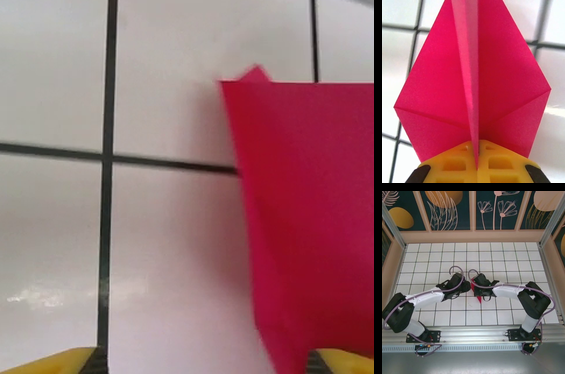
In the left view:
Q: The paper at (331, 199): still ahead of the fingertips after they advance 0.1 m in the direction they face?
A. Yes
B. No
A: B.
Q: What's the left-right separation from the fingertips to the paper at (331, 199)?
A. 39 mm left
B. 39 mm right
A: B.
